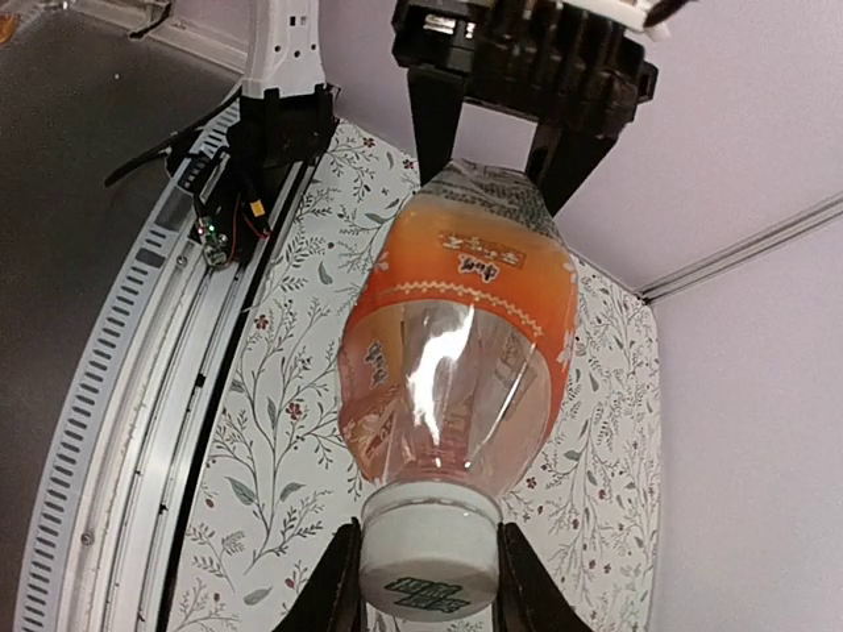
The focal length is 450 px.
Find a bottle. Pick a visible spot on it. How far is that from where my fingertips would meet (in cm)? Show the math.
Where the fingertips would meet: pixel (429, 542), depth ≈ 9.3 cm
Bottle: pixel (457, 336), depth ≈ 10.6 cm
Ahead = object depth - fingertip depth = 10.6 - 9.3 = 1.3 cm
Right of the fingertips ≈ 0.7 cm
Down from the fingertips ≈ -4.7 cm
Distance = sqrt(ahead^2 + right^2 + down^2) = sqrt(1.3^2 + 0.7^2 + (-4.7)^2) = 4.9 cm
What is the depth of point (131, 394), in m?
0.333
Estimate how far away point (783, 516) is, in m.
0.475
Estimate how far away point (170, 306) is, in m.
0.378
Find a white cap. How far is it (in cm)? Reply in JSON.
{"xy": [428, 558], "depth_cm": 7.3}
